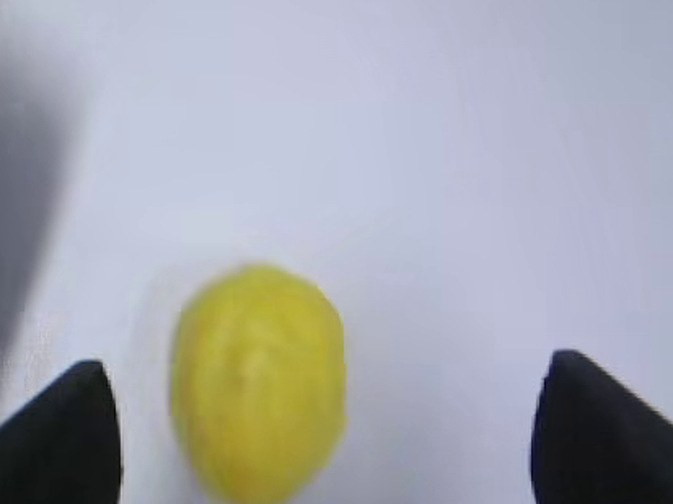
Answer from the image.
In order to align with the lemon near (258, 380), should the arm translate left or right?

left

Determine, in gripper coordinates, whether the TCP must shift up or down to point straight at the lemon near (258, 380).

down

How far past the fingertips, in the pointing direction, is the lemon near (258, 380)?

10.2 cm

